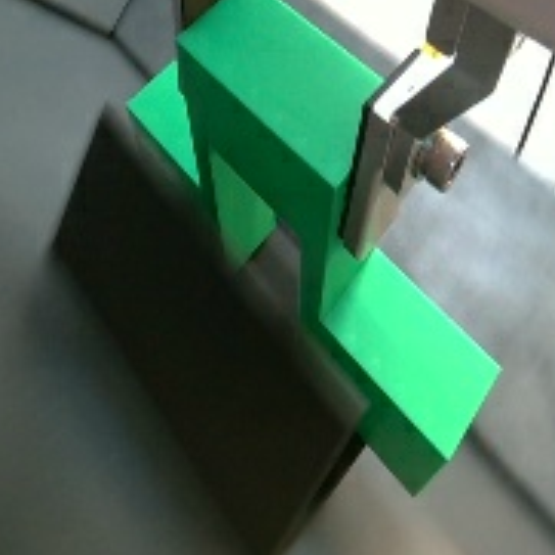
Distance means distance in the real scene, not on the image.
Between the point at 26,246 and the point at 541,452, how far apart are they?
32.2 cm

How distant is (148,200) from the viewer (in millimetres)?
158

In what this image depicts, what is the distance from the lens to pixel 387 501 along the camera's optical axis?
0.214 m

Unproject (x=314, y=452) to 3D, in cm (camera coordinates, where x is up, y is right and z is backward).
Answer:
(-3.5, 1.0, -13.3)

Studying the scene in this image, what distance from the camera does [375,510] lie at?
0.665 feet

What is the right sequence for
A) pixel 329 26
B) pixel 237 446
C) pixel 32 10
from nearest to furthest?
pixel 237 446, pixel 32 10, pixel 329 26

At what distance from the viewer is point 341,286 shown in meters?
0.162

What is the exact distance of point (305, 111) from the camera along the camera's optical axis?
5.06 inches

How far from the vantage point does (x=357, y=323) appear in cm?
16.4

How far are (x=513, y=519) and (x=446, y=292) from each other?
12.9 cm

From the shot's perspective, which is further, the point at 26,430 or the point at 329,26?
the point at 329,26

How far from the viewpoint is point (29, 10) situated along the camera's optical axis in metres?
0.378

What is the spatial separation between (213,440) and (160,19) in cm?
43.3

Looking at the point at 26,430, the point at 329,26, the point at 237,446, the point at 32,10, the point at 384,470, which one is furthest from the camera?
the point at 329,26

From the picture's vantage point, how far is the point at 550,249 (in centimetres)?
39.1

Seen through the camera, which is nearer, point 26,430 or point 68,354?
point 26,430

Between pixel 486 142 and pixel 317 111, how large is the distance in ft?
1.165

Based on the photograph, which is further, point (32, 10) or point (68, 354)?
point (32, 10)

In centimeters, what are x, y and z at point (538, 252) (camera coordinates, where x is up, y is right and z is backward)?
(1.5, 20.5, -38.9)

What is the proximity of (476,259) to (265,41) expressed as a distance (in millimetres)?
297

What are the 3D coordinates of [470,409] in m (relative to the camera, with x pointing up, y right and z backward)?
(-0.031, 0.061, -0.156)

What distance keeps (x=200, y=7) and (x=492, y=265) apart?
313 mm

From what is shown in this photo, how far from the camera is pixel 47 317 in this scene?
15.5cm
